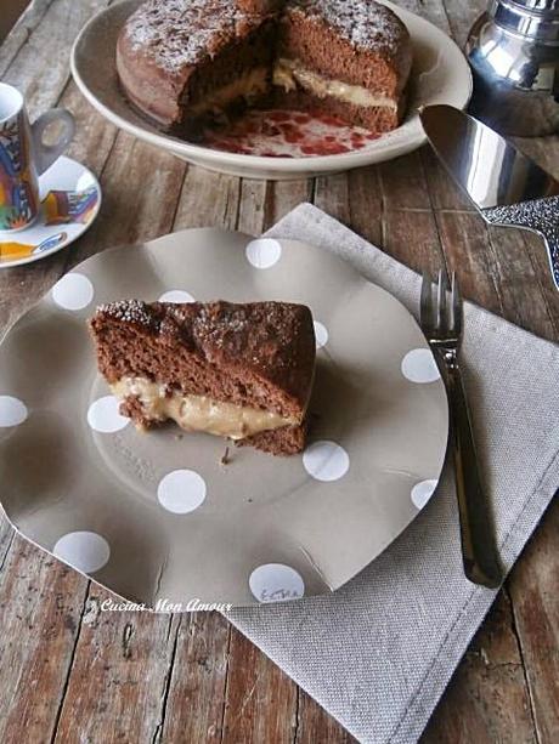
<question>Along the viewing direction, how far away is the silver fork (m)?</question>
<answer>0.478 m</answer>
